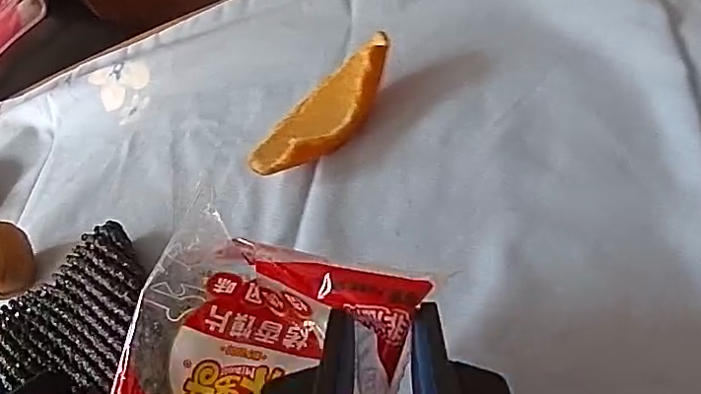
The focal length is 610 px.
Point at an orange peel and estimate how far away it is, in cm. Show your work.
Location: (325, 112)
Edges: (267, 175), (386, 61)
Span in pixels = sqrt((386 - 267)^2 + (175 - 61)^2) = 165 px
Physical span ≈ 6.2 cm
Distance = focal length * physical span / span in pixels = 610 * 6.2 / 165 = 22.9 cm
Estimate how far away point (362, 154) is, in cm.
22.5
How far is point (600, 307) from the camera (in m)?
0.152
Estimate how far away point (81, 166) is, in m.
0.308
